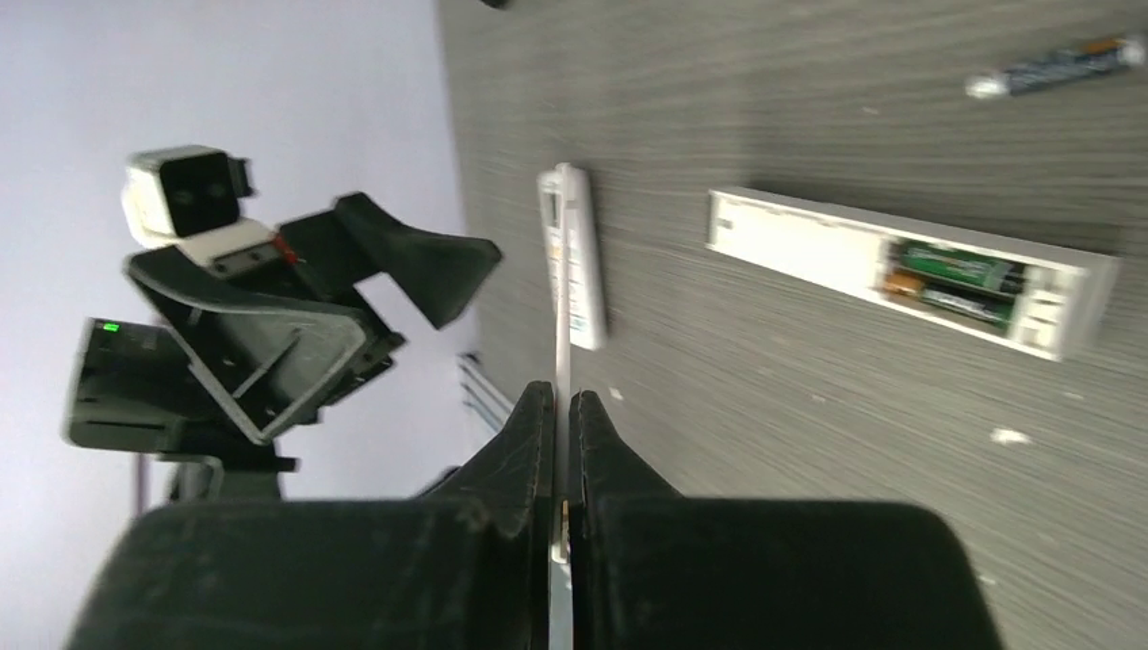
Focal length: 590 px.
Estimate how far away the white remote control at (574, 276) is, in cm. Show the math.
True span ≈ 13.6 cm
Edge pixels: (560, 164), (584, 348)
Apparent span = √((584 - 560)² + (348 - 164)²) = 186 px
Depth = focal length · true span / apparent span = 590 · 13.6 / 186 = 43.1 cm
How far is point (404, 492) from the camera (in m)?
0.851
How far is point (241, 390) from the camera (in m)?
0.255
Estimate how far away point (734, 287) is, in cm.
31.7
